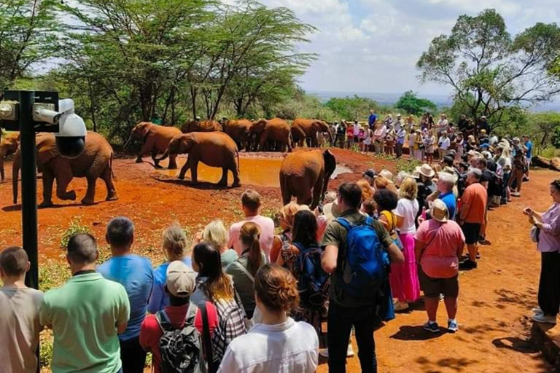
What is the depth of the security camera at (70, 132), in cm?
350.8
